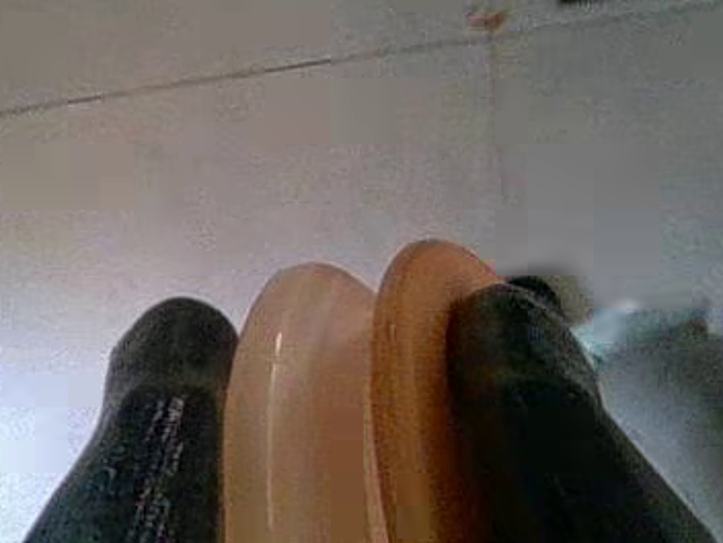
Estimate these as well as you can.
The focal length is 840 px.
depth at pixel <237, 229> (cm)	59.3
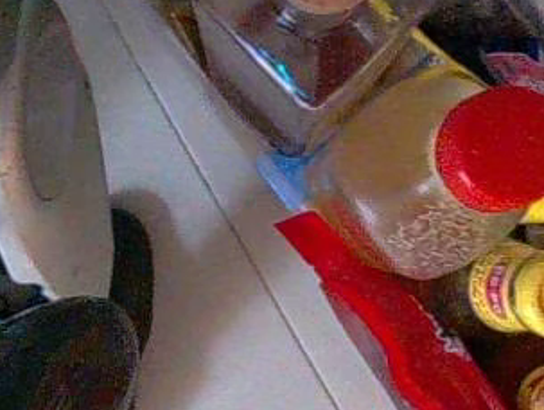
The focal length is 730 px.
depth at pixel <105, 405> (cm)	9.1
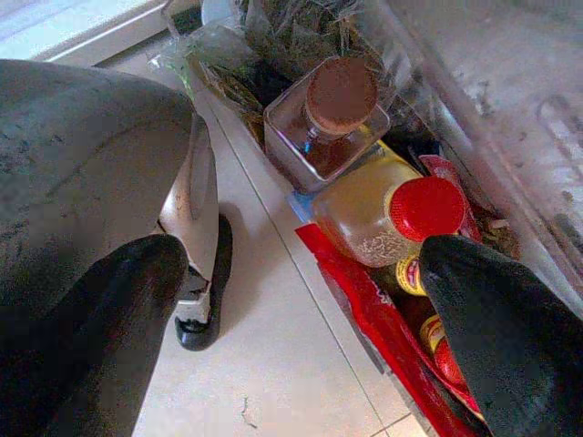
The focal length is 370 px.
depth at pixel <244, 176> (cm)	59.9
